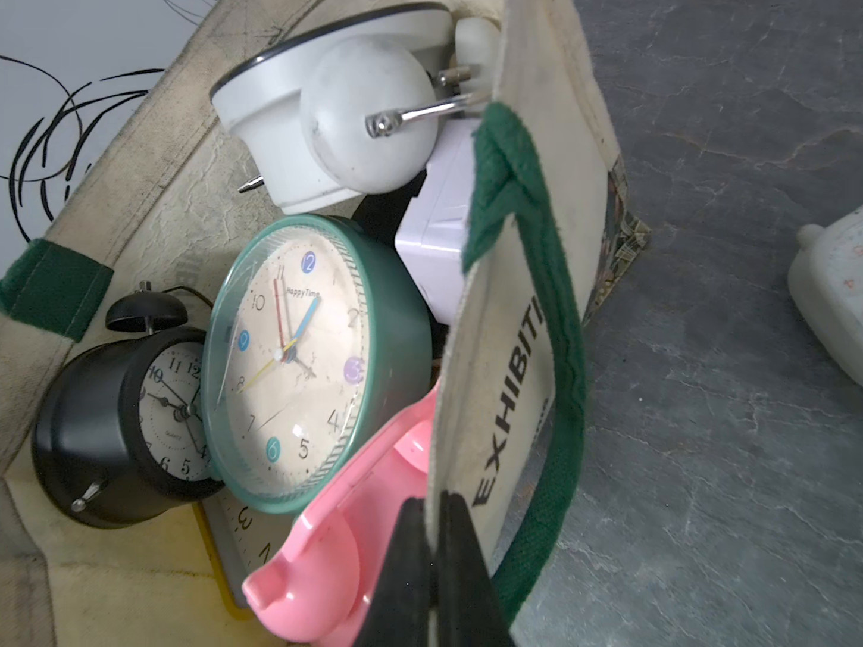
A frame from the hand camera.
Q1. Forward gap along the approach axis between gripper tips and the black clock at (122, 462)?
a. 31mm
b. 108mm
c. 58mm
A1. c

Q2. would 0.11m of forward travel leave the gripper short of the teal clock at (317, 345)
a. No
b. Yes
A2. a

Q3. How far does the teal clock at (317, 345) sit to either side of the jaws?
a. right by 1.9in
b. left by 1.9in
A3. b

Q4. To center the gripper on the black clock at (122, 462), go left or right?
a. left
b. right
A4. a

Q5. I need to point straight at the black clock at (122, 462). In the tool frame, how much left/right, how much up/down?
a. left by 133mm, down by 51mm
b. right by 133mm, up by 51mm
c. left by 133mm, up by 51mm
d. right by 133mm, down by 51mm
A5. a

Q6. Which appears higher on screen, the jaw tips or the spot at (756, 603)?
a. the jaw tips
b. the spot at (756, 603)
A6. a

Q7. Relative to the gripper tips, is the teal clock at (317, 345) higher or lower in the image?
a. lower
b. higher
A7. b

